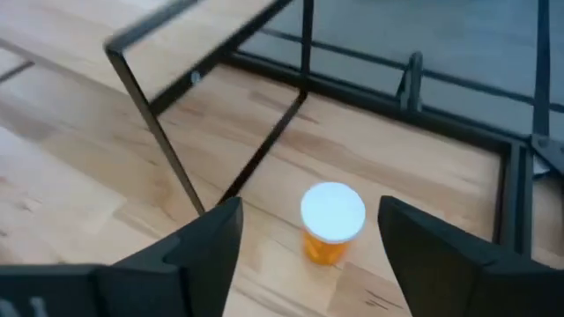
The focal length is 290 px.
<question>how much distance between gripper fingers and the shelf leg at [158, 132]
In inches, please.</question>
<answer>My estimate: 4.3 in.</answer>
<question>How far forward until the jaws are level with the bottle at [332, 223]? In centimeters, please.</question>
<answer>It's 7.0 cm.</answer>
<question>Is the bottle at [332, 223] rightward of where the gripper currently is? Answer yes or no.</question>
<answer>yes</answer>
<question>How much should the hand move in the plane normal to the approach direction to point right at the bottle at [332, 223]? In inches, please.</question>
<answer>Go 0.8 in to the right and 2.0 in down.</answer>
